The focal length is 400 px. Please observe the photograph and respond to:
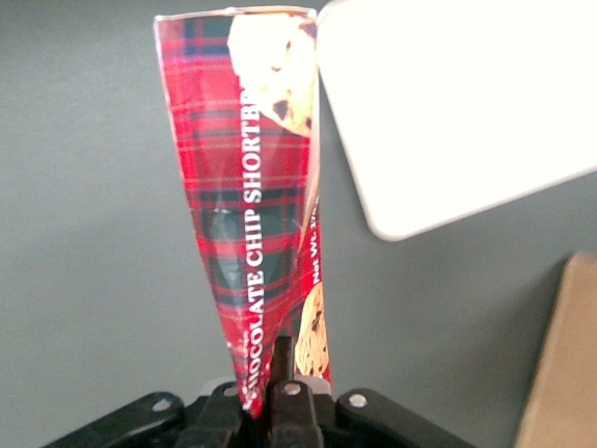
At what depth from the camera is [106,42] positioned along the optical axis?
41.8 centimetres

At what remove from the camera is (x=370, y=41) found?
1.415ft

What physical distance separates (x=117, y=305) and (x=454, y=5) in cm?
50.7

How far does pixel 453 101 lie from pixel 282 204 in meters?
0.418

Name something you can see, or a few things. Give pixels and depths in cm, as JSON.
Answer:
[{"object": "tray", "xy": [461, 105], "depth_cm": 45.0}, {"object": "box", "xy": [259, 199], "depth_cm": 9.1}]

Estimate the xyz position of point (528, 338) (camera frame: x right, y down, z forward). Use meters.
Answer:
(0.298, 0.148, 0.518)

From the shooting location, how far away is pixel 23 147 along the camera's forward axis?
43.4 centimetres

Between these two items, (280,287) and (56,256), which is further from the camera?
(56,256)

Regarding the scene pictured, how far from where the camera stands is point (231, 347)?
0.101m

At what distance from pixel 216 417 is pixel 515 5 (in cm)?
50.4

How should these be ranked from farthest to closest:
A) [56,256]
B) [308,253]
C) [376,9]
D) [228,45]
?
[56,256]
[376,9]
[308,253]
[228,45]

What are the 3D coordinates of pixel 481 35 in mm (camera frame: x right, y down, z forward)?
(199, -205, 436)

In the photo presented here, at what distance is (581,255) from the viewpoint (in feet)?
1.617

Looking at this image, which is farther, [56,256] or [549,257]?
[549,257]

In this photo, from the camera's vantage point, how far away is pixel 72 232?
45.6 cm

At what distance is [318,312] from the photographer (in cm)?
16.8

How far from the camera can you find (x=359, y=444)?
104 mm

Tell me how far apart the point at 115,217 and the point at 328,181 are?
0.806ft
